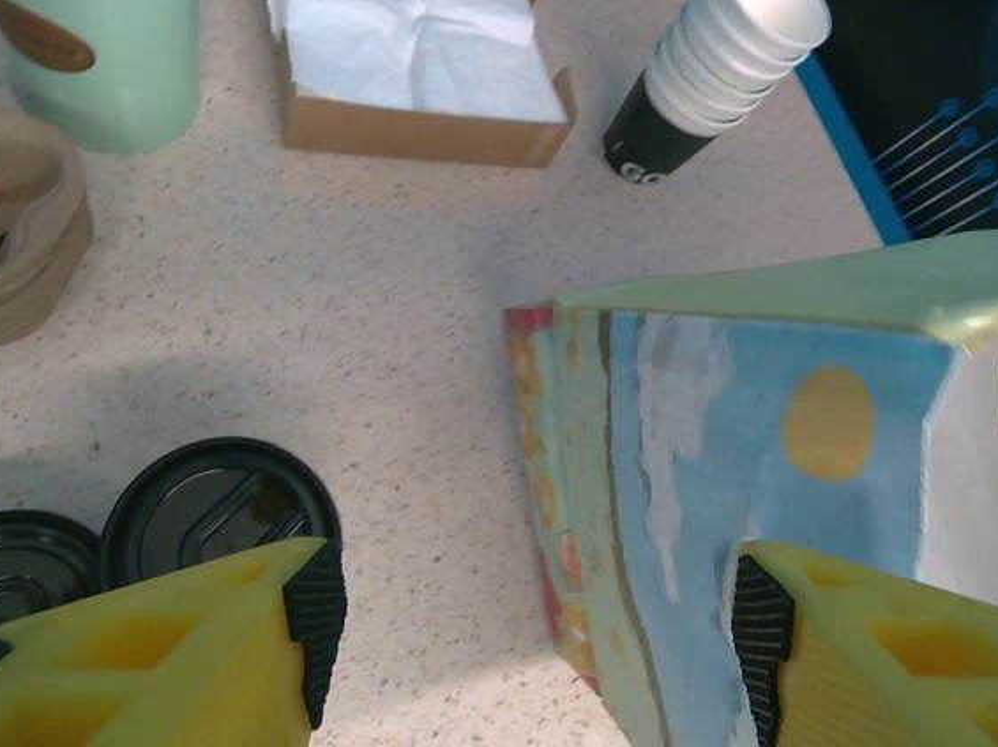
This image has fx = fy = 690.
(1) Which way in the image, up or down, should the robot move the lid at pixel [219, 498] to put it at the brown cup carrier at pixel [23, 207]?
[A] down
[B] up
Solution: [B]
(2) Against the lid at pixel [219, 498], is the brown cup carrier at pixel [23, 207] positioned right or left in this shot?
[A] right
[B] left
Solution: [B]
(3) Hey, if I nudge the gripper 10 cm forward, are the fingertips going to end up past the brown cup carrier at pixel [23, 207]?
[A] Yes
[B] No
Solution: [B]
